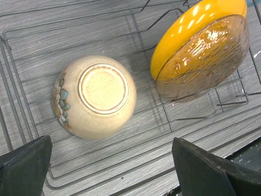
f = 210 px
1. Do I correct left or right to get aligned with the upturned beige bowl located at (x=96, y=96)?
Left
2. if the hand moves 10 centimetres straight ahead, does it still fall short of the yellow plate located at (x=177, y=40)
Yes
3. Can you tell how far the upturned beige bowl located at (x=96, y=96) is from the camera in centimetres? Spell it out.
Twenty-four centimetres
4. Looking at the image, how far left or right of the fingertips is the yellow plate located at (x=177, y=40) in centimetres? Spell it out.
Right eight centimetres
